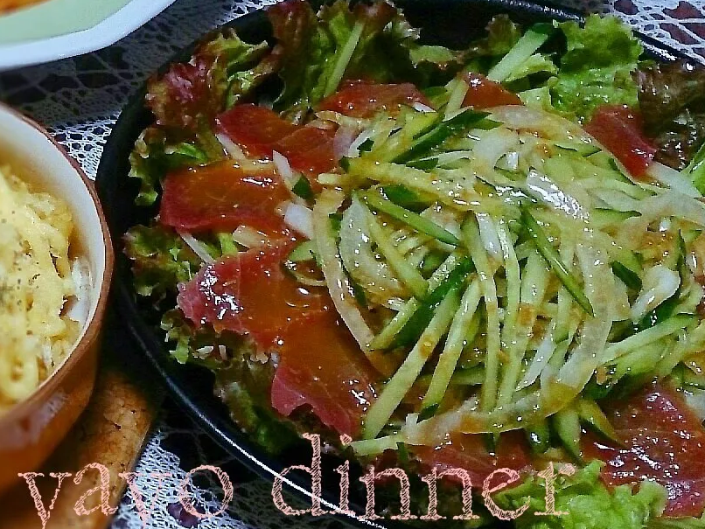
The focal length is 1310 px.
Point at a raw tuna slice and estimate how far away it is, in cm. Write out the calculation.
Position in the image: (285, 334)
Edge pixels: (212, 264), (364, 411)
Size in pixels = sqrt((364 - 212)^2 + (411 - 264)^2) = 211 px
Actual size: about 6.8 cm
Depth = focal length * actual size / size in pixels = 1310 * 6.8 / 211 = 42.2 cm
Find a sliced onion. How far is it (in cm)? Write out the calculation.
Position in the image: (336, 269)
Edge pixels: (320, 196), (366, 351)
Size in pixels = sqrt((366 - 320)^2 + (351 - 196)^2) = 162 px
Actual size: about 5.3 cm
Depth = focal length * actual size / size in pixels = 1310 * 5.3 / 162 = 42.9 cm
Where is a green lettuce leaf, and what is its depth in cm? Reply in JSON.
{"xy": [638, 505], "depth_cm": 40.8}
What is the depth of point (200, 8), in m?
0.481
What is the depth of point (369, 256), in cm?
42.7
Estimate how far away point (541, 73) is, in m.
0.493
